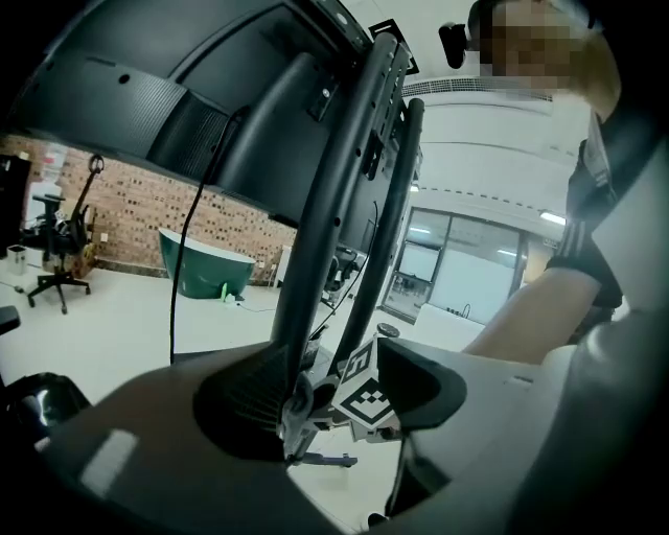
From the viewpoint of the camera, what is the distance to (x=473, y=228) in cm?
277.0

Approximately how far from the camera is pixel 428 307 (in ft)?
9.626

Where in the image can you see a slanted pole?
[335,209]

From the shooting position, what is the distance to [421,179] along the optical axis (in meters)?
2.802

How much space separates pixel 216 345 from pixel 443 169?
3.881m

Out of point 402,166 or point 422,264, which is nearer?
point 402,166

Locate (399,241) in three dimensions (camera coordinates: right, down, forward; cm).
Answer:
(159.9, -52.9, 360.6)

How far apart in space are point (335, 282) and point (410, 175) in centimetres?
226.9

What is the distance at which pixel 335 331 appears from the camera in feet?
6.566

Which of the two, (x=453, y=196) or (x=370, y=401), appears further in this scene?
(x=453, y=196)

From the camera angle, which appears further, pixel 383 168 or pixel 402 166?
pixel 383 168

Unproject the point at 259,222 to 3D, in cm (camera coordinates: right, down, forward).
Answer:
(-119.8, -68.5, 240.2)

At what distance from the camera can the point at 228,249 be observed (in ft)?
7.031

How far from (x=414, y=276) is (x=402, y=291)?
0.450 m

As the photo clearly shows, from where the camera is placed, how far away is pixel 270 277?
9.296 feet

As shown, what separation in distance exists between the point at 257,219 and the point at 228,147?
8.302ft

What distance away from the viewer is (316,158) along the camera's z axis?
236 millimetres

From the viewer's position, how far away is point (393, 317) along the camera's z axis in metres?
3.527
